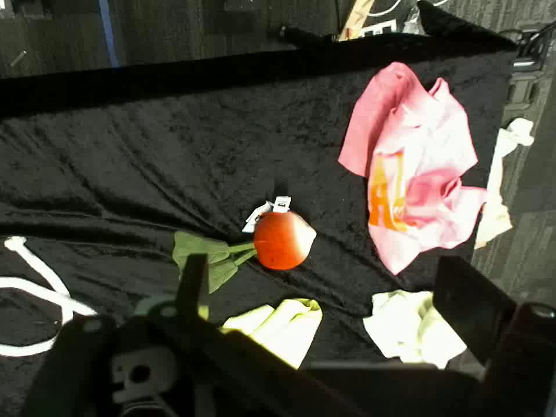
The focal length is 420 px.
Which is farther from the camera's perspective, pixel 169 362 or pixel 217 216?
pixel 217 216

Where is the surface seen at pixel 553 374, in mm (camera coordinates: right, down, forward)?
(55, 33, 89)

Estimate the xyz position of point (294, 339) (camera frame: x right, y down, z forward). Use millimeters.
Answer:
(25, 206, 671)

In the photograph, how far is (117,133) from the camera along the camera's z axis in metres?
0.496

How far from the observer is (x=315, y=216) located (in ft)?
1.999

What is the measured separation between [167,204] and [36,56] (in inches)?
39.49

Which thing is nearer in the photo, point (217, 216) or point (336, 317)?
point (217, 216)

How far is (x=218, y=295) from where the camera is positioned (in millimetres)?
641

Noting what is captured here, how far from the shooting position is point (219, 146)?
53.1 cm

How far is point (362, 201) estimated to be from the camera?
614 millimetres

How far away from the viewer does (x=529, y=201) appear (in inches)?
74.91

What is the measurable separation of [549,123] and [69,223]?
182.4cm

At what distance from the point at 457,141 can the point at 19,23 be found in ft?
4.052

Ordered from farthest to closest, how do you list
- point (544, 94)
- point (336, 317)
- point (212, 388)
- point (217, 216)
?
point (544, 94) > point (336, 317) > point (217, 216) > point (212, 388)

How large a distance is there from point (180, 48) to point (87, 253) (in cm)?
91.5

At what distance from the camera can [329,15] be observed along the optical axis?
1.329m

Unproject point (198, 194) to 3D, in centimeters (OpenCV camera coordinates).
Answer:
(-10.5, -1.9, 55.6)

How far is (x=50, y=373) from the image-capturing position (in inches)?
3.42

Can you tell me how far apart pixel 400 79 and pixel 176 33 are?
93.5 cm

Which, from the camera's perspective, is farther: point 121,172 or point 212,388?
point 121,172

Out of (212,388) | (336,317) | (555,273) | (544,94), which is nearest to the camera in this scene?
(212,388)

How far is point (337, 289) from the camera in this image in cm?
68.2

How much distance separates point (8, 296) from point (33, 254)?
8.3 centimetres
